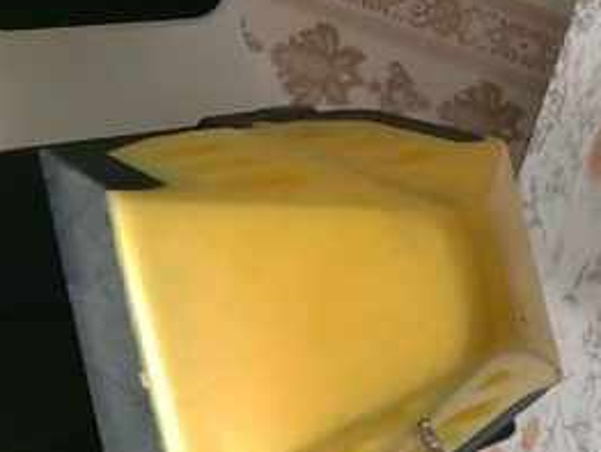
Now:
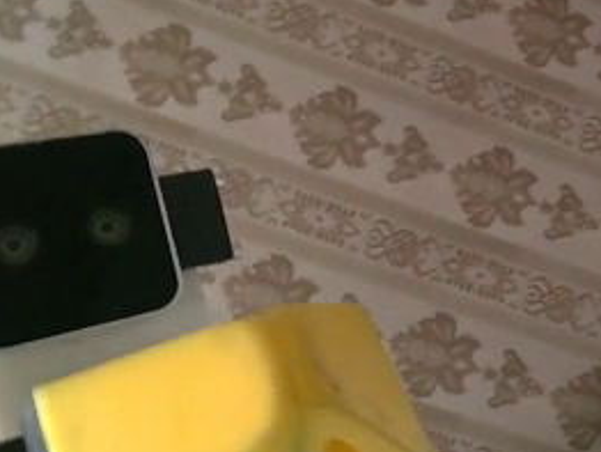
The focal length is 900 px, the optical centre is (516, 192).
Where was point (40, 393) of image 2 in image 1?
moved
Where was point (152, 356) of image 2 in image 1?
moved
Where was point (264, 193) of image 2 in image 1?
out of view
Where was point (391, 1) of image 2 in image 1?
out of view
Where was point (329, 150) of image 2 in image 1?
out of view
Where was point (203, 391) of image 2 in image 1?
moved
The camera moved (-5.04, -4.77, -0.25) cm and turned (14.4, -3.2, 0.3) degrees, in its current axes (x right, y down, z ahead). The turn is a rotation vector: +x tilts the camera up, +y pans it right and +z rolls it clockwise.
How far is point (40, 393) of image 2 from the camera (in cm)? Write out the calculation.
In image 1: it moved, so can't triangulate
Depth ~ 11.9 cm
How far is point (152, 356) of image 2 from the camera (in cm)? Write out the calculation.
In image 1: it moved, so can't triangulate
Depth ~ 11.5 cm
